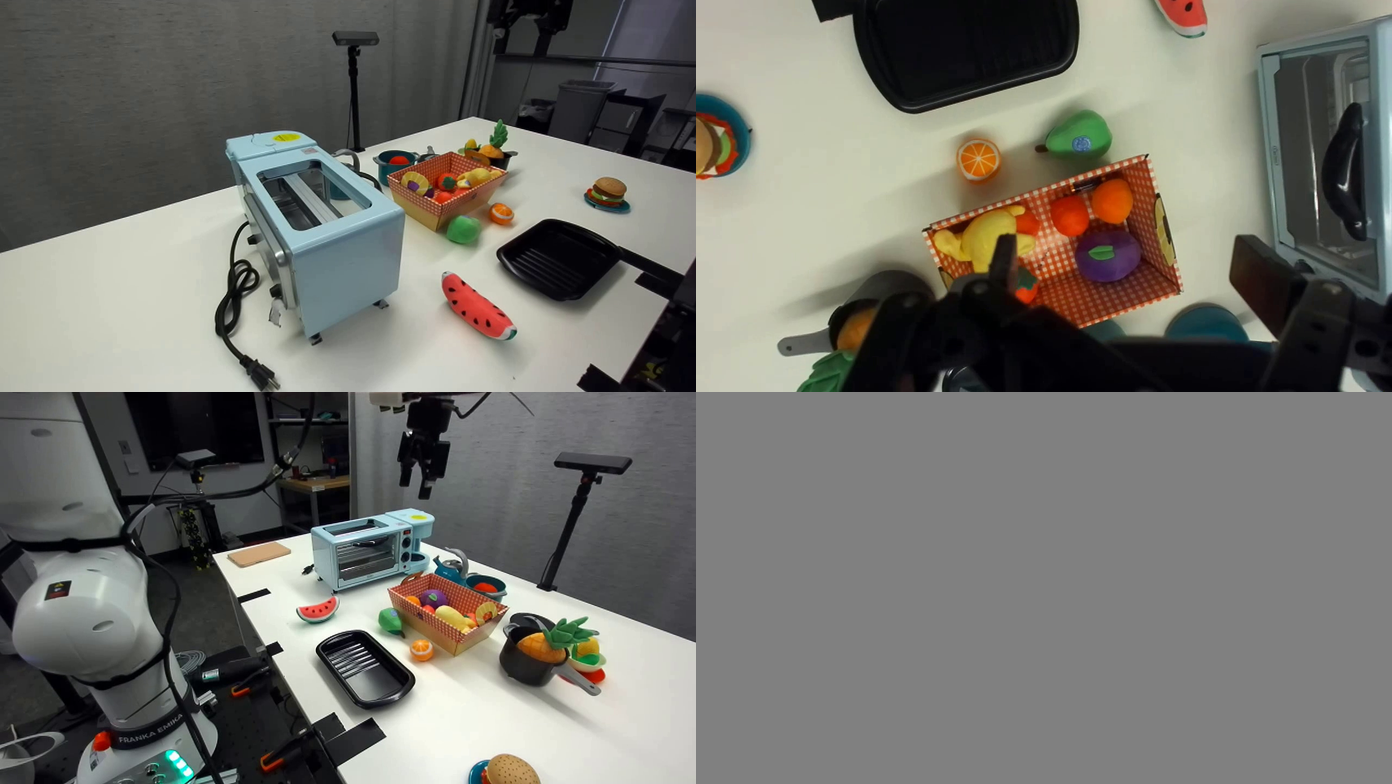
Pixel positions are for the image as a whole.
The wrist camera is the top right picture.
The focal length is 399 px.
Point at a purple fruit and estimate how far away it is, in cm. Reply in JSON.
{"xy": [1108, 255], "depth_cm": 49.6}
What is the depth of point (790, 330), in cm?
55.1
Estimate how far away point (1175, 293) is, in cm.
48.8
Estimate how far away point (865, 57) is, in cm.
45.5
